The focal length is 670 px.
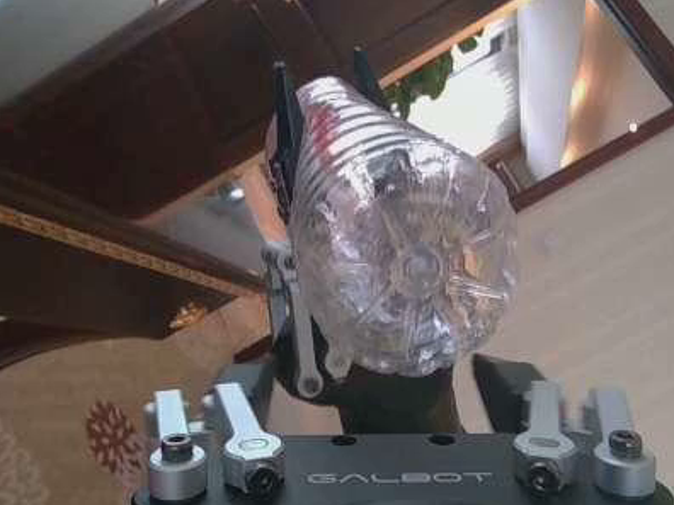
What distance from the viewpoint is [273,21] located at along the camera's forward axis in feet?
7.591

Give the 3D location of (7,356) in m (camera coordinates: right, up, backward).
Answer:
(-0.378, -0.119, -0.774)

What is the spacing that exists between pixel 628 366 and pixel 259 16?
1728 mm

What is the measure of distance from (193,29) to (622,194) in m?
1.600

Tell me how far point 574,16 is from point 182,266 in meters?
2.584

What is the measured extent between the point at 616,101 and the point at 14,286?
2.502m

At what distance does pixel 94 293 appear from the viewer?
0.548 m

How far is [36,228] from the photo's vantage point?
40.8 cm

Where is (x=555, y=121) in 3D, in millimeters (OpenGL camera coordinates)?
(902, 543, -2738)

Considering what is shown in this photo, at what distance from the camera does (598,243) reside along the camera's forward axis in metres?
2.360

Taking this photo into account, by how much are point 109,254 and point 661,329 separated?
217.3cm

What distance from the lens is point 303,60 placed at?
8.222ft

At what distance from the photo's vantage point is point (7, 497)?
1310 millimetres

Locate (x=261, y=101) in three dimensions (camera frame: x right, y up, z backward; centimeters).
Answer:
(-29.4, 58.8, -257.9)

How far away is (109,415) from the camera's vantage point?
68.97 inches

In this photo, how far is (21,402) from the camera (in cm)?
148.0

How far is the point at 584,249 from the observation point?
2.370 metres
